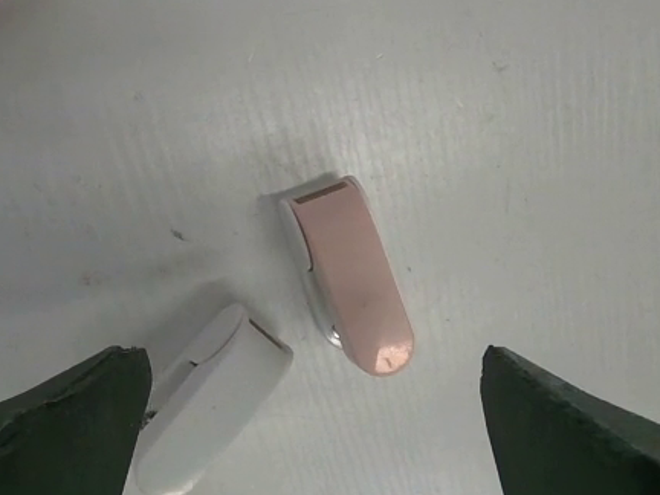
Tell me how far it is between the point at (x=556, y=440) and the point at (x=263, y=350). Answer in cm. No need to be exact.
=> Around 12 centimeters.
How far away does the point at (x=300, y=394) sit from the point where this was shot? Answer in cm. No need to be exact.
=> 23 centimeters or so.
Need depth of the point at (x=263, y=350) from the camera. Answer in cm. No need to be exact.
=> 20 centimeters from the camera.
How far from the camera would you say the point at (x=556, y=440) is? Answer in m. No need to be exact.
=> Its depth is about 0.10 meters.
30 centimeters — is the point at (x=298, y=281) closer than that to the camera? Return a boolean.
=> True
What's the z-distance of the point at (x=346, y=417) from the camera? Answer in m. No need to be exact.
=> Somewhere near 0.24 meters.
